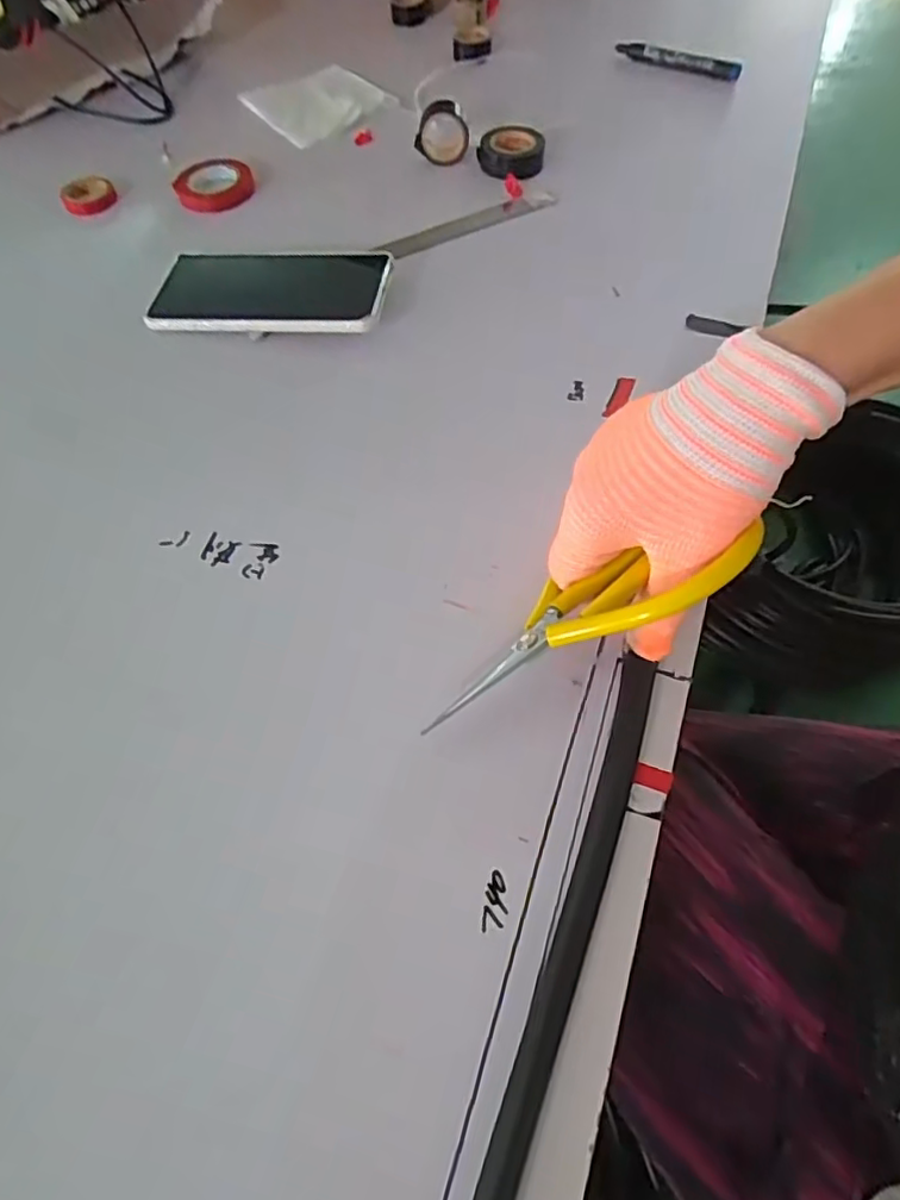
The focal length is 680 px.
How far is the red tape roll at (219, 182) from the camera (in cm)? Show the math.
Edge pixels: (175, 195), (254, 176)
Physical span across the view ≈ 6.6 cm
Span in the image = √((254 − 175)² + (195 − 176)²) = 81 px
Depth = focal length × physical span / span in the image = 680 × 6.6 / 81 = 55.4 cm
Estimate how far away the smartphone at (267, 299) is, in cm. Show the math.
Edge pixels: (157, 292), (384, 292)
Physical span across the view ≈ 15.6 cm
Span in the image = 384 − 157 = 227 px
Depth = focal length × physical span / span in the image = 680 × 15.6 / 227 = 46.7 cm
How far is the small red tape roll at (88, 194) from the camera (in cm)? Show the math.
Edge pixels: (60, 196), (117, 196)
Physical span across the view ≈ 4.7 cm
Span in the image = 117 − 60 = 57 px
Depth = focal length × physical span / span in the image = 680 × 4.7 / 57 = 56.1 cm
